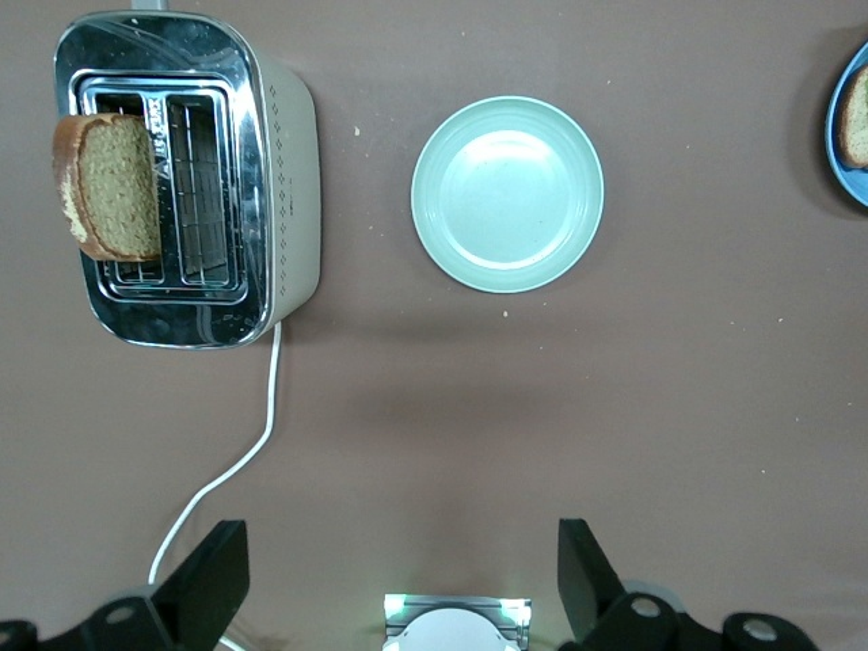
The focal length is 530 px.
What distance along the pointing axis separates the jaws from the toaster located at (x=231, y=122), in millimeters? 234
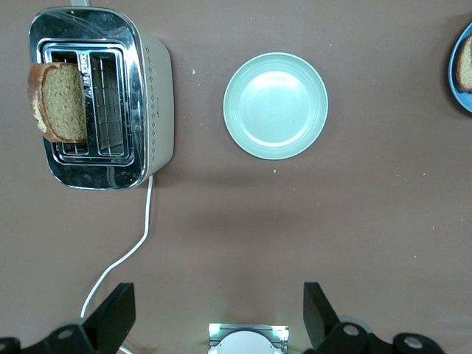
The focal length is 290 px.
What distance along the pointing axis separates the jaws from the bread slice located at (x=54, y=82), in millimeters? 215
